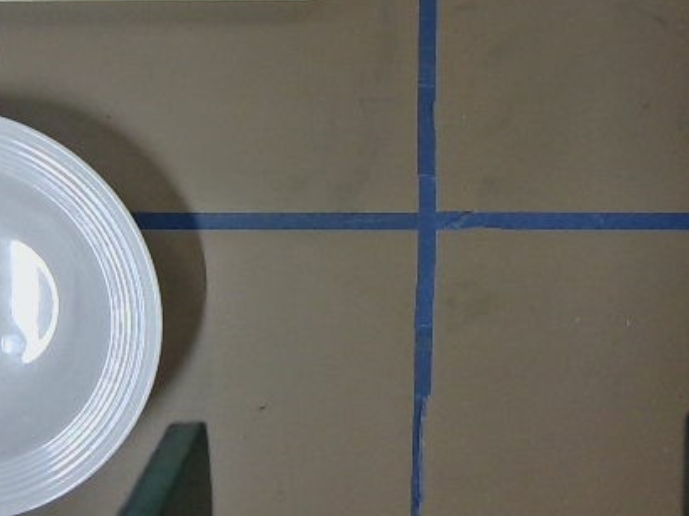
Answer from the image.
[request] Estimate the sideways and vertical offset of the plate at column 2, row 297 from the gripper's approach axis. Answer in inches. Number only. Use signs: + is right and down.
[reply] (-9, 2)
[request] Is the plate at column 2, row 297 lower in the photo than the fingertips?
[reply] no
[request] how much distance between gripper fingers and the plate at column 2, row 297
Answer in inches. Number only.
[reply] 14
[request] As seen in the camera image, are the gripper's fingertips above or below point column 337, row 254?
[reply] below
